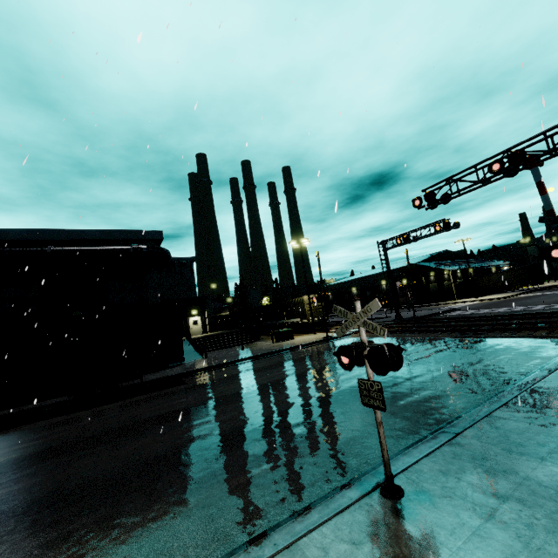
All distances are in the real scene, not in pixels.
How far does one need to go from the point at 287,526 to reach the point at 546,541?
2.90 m

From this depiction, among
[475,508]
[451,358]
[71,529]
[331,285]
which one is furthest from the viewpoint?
[331,285]

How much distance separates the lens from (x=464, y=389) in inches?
329

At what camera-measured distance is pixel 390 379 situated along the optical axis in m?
10.4

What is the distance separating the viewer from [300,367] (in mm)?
15055

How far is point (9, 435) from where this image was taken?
35.8ft

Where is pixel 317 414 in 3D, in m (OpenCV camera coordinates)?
(1.14, 3.97, 8.17)

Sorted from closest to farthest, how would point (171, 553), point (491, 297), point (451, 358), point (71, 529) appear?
1. point (171, 553)
2. point (71, 529)
3. point (451, 358)
4. point (491, 297)

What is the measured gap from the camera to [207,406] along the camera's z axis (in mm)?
10617

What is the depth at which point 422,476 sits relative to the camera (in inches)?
171

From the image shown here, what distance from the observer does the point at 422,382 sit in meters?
9.57

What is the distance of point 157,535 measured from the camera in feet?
14.2

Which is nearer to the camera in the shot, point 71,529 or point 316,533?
point 316,533

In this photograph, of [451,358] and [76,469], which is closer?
[76,469]

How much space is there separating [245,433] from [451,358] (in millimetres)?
9469

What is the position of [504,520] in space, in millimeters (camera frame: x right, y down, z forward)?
(2693, 2891, 3334)

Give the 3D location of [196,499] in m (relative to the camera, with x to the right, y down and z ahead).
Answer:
(-1.51, 4.02, 5.10)

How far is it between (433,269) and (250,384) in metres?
54.7

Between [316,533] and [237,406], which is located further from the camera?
[237,406]

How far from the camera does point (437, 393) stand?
8.34 metres

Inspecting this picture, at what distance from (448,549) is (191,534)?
354 centimetres

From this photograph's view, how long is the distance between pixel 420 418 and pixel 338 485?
3.22 m

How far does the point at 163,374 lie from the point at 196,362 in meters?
3.59
